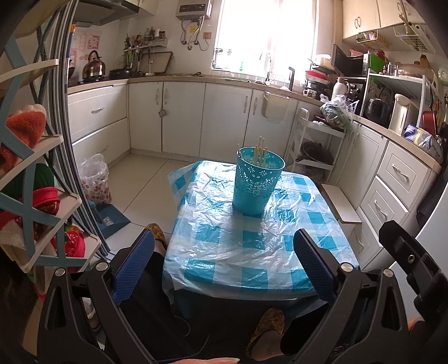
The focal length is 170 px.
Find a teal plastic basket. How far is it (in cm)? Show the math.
Pixel: (255, 182)
Edges: (236, 172), (273, 190)
Apparent span = √((273 − 236)² + (190 − 172)²) = 41 px
Physical span ≈ 10.9 cm
Distance = focal length × physical span ÷ apparent span = 170 × 10.9 ÷ 41 = 45.2 cm
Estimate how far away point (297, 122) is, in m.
1.198
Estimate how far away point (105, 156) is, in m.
1.202
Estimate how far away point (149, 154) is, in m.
1.592
